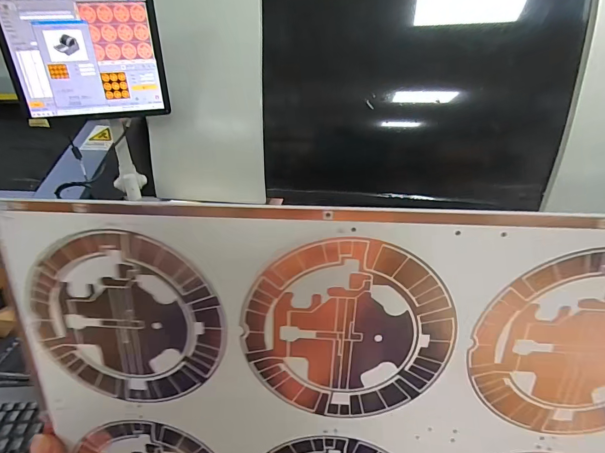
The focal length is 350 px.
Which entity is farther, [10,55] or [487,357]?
[10,55]

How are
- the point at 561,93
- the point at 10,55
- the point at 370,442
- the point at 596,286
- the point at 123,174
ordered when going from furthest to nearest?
the point at 123,174
the point at 561,93
the point at 10,55
the point at 370,442
the point at 596,286

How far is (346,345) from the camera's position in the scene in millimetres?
160

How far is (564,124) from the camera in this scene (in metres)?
0.995

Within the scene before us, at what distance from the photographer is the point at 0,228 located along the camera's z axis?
14.1cm

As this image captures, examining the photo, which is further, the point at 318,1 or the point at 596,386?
the point at 318,1

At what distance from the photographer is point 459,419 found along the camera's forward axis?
0.172 m

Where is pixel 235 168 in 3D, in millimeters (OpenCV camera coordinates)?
(-234, -198, 1209)

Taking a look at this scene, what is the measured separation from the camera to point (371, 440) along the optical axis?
17.7 cm

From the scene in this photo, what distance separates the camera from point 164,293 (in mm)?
150

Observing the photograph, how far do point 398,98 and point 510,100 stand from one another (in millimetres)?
285

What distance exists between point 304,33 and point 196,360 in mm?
1053

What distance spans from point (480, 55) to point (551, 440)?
3.305 feet

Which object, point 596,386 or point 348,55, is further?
point 348,55

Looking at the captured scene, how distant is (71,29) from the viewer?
83.4 centimetres

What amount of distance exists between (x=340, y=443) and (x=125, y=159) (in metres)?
1.108

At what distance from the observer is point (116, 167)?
1.082 metres

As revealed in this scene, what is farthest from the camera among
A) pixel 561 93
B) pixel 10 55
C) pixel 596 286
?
pixel 561 93

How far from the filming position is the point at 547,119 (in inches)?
39.27

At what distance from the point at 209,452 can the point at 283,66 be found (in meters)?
1.023

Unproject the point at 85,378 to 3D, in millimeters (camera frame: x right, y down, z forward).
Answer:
(-110, 77, 168)

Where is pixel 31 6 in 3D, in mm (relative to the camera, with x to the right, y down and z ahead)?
(-632, -513, 784)

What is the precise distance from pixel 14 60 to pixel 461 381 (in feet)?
3.697
